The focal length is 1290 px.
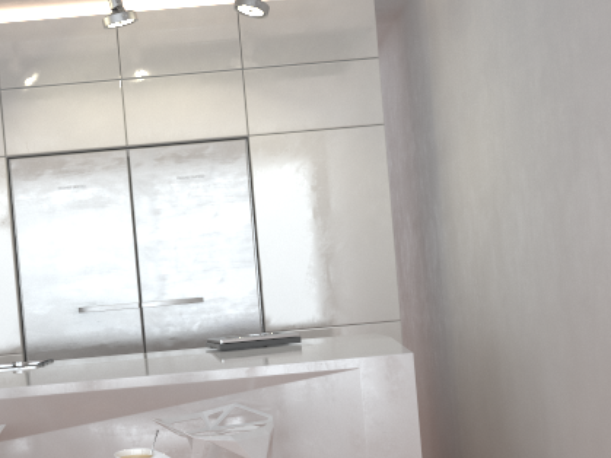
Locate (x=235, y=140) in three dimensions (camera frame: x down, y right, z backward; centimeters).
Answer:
(-41, -33, -604)

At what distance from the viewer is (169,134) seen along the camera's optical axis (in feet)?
19.7

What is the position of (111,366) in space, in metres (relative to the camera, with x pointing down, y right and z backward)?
(0.47, -0.66, -4.37)

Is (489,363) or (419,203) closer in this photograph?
(489,363)

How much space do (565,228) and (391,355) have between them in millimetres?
667

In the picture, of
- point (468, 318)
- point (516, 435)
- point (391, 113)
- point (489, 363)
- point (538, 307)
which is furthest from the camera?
point (391, 113)

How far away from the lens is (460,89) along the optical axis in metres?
5.56

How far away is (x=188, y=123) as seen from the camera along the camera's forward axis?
602cm

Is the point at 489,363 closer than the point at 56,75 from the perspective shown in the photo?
Yes

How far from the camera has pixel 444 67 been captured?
19.3 ft

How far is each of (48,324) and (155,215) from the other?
28.0 inches

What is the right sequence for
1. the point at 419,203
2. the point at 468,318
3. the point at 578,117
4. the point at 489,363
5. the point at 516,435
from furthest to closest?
the point at 419,203 > the point at 468,318 > the point at 489,363 > the point at 516,435 > the point at 578,117

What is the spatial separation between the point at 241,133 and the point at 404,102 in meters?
1.36

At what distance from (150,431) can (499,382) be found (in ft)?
5.53

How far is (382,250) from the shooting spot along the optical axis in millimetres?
6051

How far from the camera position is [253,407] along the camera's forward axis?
13.4 feet

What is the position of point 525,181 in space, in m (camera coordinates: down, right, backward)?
(-0.16, 0.76, -4.55)

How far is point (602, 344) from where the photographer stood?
378 cm

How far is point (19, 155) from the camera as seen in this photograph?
597cm

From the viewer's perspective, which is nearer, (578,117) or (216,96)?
(578,117)

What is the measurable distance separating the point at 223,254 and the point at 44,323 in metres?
0.89

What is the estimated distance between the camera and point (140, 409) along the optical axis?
4.10 metres

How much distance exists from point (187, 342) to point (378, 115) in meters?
1.38
